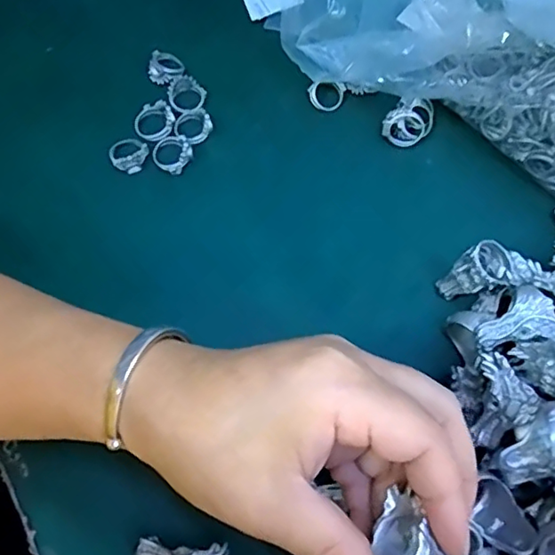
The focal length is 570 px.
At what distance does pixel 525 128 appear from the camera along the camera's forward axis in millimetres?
306

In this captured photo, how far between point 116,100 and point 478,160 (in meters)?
0.218

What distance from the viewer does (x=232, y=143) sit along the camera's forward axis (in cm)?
33.4

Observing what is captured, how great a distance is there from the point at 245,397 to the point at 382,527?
0.238ft

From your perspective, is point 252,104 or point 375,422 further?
point 252,104

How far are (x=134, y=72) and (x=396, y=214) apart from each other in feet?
0.595

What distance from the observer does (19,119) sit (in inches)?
13.52

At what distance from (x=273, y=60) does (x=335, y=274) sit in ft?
0.482

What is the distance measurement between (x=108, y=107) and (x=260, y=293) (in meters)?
0.150

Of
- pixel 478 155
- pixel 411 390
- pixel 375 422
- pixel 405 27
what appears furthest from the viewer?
pixel 478 155

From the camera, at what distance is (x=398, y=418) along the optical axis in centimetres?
18.2

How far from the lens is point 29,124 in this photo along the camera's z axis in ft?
1.124

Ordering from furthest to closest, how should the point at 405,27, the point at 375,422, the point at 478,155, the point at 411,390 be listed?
the point at 478,155 → the point at 405,27 → the point at 411,390 → the point at 375,422

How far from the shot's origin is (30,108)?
34.6cm

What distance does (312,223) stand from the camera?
1.053 feet

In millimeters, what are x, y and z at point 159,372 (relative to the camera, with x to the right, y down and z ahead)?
(-42, 34, 203)

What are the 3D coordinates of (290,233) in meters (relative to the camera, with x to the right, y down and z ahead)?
(0.007, -0.025, 0.318)

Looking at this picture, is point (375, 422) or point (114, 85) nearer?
point (375, 422)

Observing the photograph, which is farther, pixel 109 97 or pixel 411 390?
pixel 109 97

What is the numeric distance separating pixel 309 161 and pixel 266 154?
0.025 metres

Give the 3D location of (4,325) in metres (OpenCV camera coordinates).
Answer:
(-0.106, 0.018, 0.220)

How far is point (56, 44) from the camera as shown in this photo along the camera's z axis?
363 mm

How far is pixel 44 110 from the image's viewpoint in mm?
346
